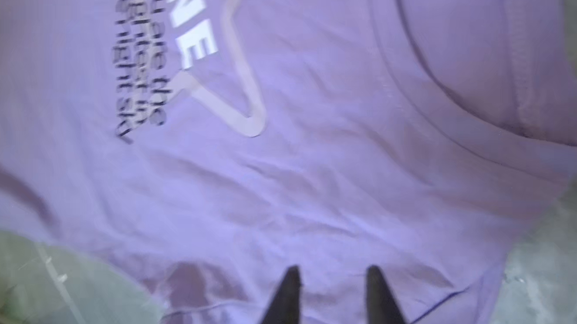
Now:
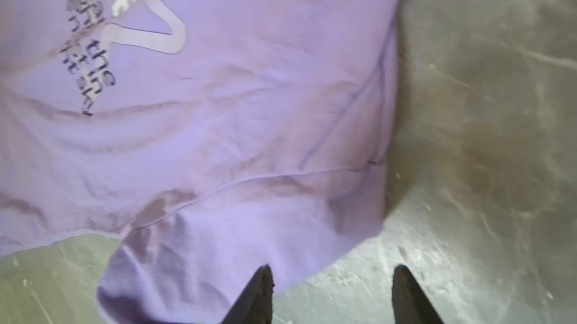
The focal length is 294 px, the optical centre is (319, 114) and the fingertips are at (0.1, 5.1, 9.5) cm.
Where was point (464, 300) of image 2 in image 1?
[541, 292]
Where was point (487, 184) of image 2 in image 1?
out of view
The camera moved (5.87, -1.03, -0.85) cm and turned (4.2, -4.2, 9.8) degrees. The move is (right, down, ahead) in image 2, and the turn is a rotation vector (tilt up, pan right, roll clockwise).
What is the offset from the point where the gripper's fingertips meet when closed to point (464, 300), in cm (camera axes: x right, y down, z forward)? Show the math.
In image 1: (541, 292)
Lens distortion: small
Without the rotation = (541, 292) rotated by (-4.2, 4.2, -9.8) degrees = (621, 288)
Parallax in x = 621 − 464 = 157 px
Pixels from centre = 621 − 319 = 302 px
Depth = (focal length × move right − pixels from centre × move ahead) ÷ parallax = (294 × 5.87 − 302 × (-0.85)) ÷ 157 = (1725.78 − (-256.7)) ÷ 157 = 1982.48 ÷ 157 = 12.6 cm
Right of the camera ≈ 6.3 cm
Down from the camera ≈ 7.4 cm
Offset = (right, down, depth) − fingertips = (6.3, 7.4, 12.6) − (0.1, 5.1, 9.5) = (6.2, 2.3, 3.1) cm
Would closing now pinch that exact spot? no
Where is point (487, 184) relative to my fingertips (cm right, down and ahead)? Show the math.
In image 1: out of view, so can't triangulate
Estimated depth ≈ 12.2 cm
Right of the camera ≈ 7.0 cm
Down from the camera ≈ 2.7 cm
Offset = (right, down, depth) − fingertips = (7.0, 2.7, 12.2) − (0.1, 5.1, 9.5) = (6.9, -2.4, 2.7) cm
Would closing now pinch that exact spot? no
